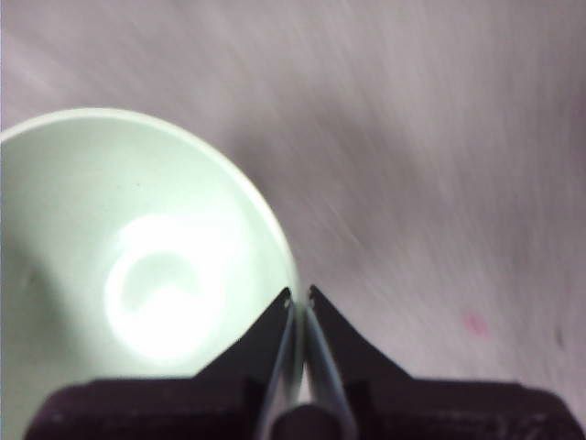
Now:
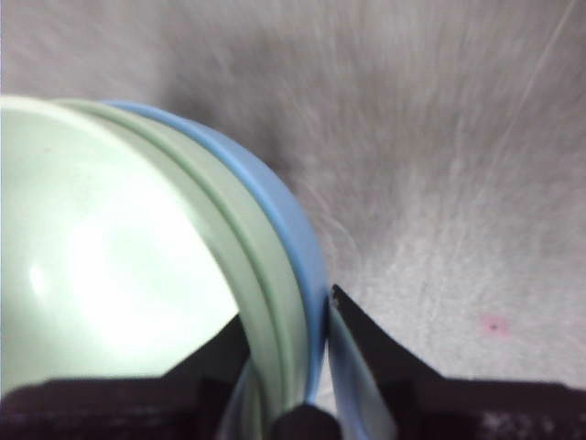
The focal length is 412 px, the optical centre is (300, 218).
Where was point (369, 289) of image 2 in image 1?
[375, 291]
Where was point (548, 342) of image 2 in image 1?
[517, 340]
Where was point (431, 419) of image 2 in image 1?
on the gripper
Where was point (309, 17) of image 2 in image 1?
[343, 89]
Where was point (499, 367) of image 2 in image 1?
[479, 360]
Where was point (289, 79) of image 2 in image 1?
[324, 129]
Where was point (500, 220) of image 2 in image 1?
[479, 240]
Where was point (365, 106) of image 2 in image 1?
[380, 152]
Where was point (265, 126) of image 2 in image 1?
[302, 162]
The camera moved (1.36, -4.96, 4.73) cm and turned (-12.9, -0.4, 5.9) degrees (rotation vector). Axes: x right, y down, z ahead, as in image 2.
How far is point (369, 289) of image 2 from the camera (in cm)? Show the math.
Same point in image 1: (375, 291)
Lens distortion: small
With the camera's turn undone = (375, 291) rotated by (12.9, 0.4, -5.9) degrees = (379, 190)
Shift in y = 190 - 289 = -99 px
Pixels from centre = 190 - 218 = -28 px
Depth = (focal length * move down - pixels from centre * move ahead) / shift = (412 * (-4.96) - (-28) * 4.73) / (-99) = (-2043.52 - (-132.44)) / (-99) = -1911.08 / (-99) = 19.3 cm
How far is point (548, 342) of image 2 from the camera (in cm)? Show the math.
Same point in image 1: (517, 340)
Lens distortion: small
With the camera's turn undone = (517, 340) rotated by (12.9, 0.4, -5.9) degrees = (520, 222)
Shift in y = 222 - 342 = -120 px
Pixels from centre = 222 - 218 = 4 px
Depth = (focal length * move down - pixels from centre * move ahead) / shift = (412 * (-4.96) - 4 * 4.73) / (-120) = (-2043.52 - 18.92) / (-120) = -2062.44 / (-120) = 17.2 cm
